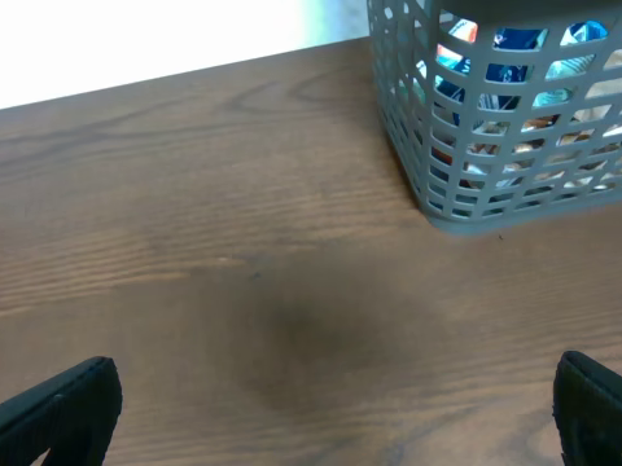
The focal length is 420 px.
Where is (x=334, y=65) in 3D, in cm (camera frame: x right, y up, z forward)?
(3.5, 24.1, 60.3)

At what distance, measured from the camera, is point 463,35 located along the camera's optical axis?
24.4 cm

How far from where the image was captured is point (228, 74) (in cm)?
61.4

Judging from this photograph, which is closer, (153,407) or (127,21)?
(153,407)

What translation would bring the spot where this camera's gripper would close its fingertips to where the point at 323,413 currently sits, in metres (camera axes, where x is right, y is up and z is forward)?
(0.009, -0.114, 0.248)

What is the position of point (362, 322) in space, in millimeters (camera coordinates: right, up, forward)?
(47, -82, 383)

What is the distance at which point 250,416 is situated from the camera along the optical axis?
347 mm

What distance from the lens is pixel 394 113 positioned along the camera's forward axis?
414mm

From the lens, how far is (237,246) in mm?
444

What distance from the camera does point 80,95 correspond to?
2.030ft

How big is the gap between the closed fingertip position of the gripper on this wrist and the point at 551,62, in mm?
231

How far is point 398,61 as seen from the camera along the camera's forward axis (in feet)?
1.121

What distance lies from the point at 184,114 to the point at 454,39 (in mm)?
424

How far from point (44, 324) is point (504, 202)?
45.1cm

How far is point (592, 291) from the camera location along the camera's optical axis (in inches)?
14.85

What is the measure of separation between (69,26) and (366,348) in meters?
0.549

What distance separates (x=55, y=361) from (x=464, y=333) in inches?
14.73

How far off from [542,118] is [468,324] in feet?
0.602

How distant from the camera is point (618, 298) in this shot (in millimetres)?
372

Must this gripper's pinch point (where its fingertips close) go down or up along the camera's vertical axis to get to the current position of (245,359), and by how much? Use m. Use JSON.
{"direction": "down", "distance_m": 0.079}

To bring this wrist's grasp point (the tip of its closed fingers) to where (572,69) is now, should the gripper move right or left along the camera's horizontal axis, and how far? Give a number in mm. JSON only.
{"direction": "right", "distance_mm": 155}

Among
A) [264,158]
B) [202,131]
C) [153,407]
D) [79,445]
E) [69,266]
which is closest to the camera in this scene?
[79,445]

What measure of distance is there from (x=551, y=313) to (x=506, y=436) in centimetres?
11.8

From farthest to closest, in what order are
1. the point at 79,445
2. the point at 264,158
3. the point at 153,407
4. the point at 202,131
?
the point at 202,131, the point at 264,158, the point at 153,407, the point at 79,445

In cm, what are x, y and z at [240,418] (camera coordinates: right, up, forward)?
(-5.8, -15.3, 34.7)

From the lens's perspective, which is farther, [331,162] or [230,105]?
[230,105]

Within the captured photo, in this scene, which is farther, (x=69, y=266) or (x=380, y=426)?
(x=69, y=266)
